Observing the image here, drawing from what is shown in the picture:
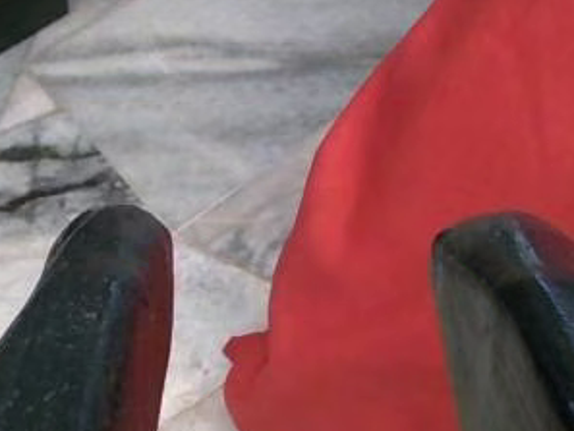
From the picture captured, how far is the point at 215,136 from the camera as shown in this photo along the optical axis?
0.76 meters

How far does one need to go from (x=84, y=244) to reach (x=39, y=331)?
0.061 feet

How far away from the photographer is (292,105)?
0.77m

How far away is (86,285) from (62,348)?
0.01 meters

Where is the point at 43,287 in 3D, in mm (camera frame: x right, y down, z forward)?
(-25, 7, 77)

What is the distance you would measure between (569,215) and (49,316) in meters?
0.29

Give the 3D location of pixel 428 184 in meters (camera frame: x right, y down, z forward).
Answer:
(0.067, -0.015, 0.381)

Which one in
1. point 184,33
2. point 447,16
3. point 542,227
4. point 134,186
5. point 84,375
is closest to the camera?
point 84,375

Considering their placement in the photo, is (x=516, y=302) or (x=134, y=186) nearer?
(x=516, y=302)

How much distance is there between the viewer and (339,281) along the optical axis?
42.7cm

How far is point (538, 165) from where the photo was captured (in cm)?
33.8

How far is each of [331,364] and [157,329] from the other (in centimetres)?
36.5

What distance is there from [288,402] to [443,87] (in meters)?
0.22

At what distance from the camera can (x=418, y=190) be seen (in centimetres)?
38.6

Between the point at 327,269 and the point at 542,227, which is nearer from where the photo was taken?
the point at 542,227

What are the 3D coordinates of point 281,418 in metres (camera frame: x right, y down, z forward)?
(-0.005, 0.130, 0.507)

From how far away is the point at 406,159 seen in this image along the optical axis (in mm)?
392

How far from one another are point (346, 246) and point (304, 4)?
1.605 ft

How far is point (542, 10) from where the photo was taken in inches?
13.24

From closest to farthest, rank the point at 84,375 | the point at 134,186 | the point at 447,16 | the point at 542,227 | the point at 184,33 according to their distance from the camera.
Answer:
the point at 84,375, the point at 542,227, the point at 447,16, the point at 134,186, the point at 184,33

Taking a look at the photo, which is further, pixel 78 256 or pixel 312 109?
pixel 312 109

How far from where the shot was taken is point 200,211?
0.71 metres

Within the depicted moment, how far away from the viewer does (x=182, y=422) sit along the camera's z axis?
61.3cm
